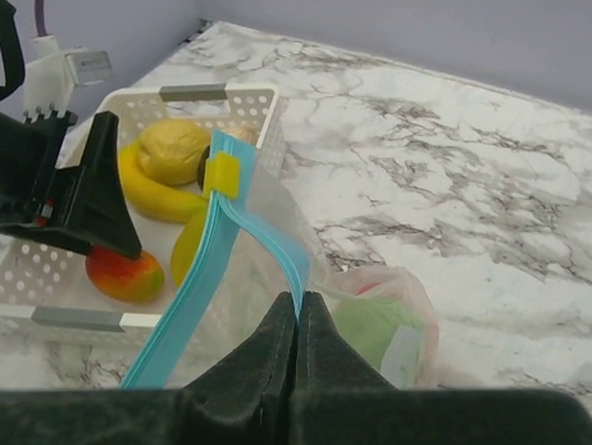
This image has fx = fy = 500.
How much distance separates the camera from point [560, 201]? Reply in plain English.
The camera is separated from point [560, 201] by 47.4 centimeters.
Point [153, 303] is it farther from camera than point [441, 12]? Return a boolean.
false
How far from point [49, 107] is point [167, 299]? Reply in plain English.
As the crow flies, point [167, 299] to point [49, 107] is 18.9 centimeters.
